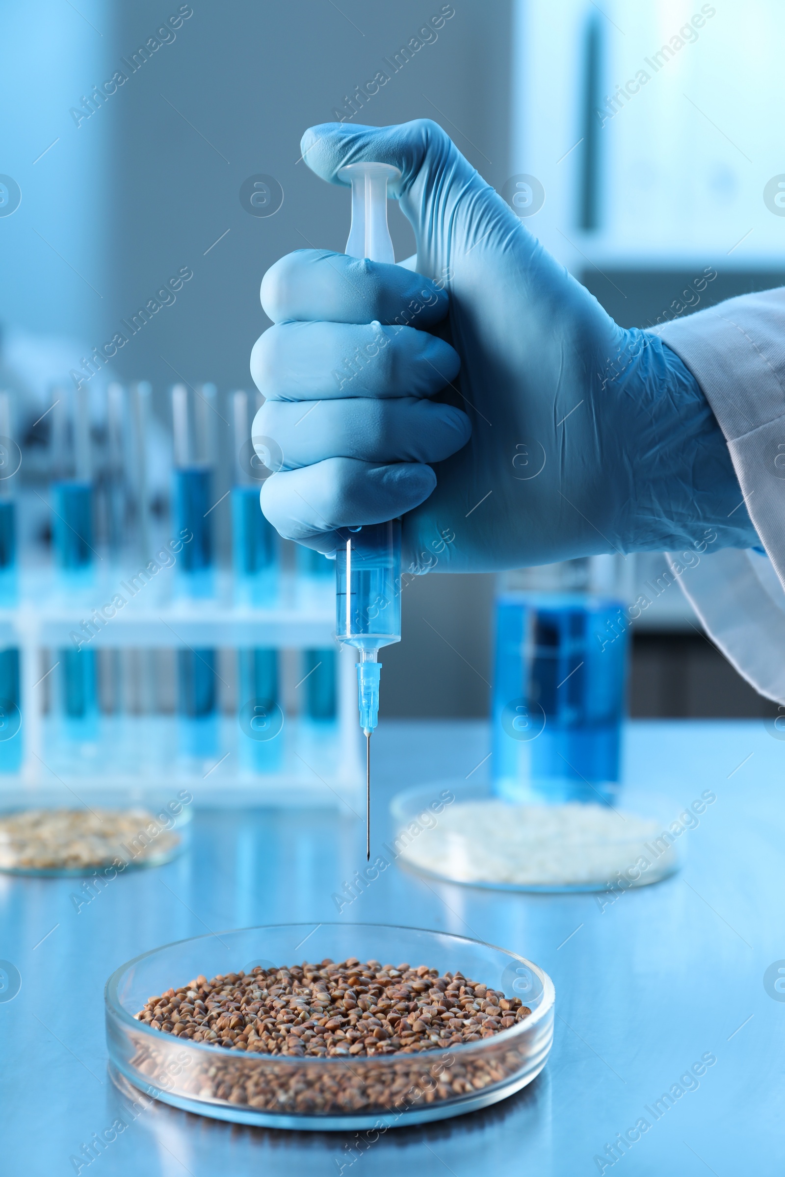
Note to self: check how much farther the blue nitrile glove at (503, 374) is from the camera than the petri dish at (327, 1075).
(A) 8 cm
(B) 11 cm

B

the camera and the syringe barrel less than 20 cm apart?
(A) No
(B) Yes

A

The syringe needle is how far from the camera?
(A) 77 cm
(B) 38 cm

B

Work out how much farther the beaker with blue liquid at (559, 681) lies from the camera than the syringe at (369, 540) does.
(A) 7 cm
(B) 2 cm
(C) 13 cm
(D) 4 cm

C

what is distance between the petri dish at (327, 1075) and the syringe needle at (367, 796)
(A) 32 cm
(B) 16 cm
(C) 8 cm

C

